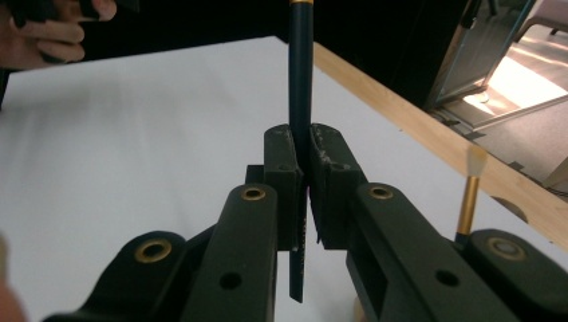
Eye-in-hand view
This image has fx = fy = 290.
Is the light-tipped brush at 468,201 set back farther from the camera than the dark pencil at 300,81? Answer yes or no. Yes
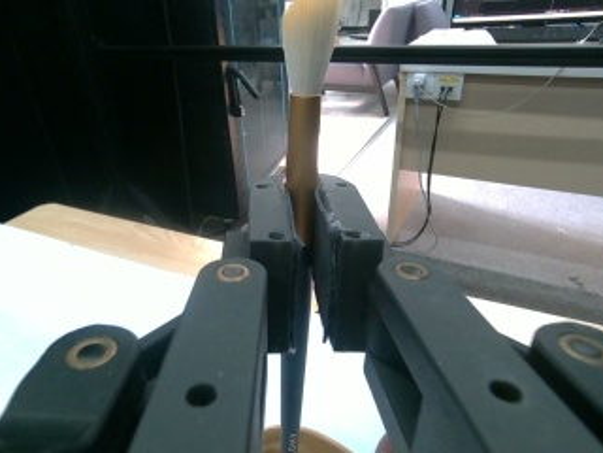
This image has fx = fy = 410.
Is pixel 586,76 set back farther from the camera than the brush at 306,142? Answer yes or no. Yes
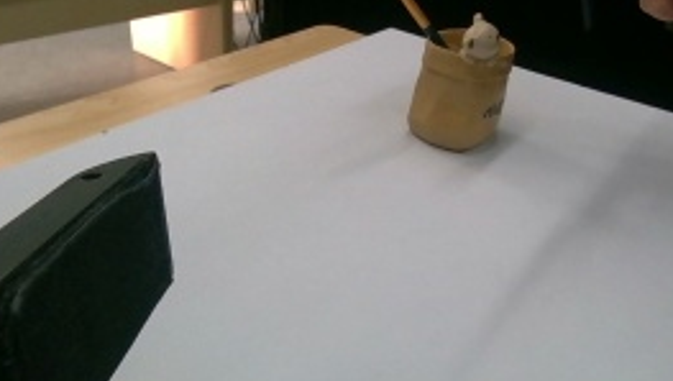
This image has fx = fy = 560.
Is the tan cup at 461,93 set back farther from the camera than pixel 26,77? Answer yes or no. No
